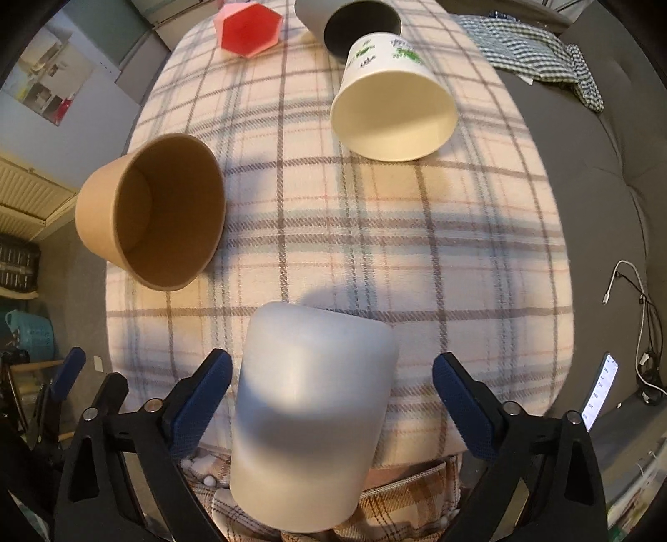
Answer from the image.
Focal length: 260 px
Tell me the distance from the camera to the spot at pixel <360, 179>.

158 millimetres

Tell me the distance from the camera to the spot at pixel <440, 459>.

132 millimetres

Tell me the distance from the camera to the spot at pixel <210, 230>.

160 millimetres

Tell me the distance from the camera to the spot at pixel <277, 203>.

162 millimetres

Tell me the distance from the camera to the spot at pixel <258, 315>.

101 millimetres

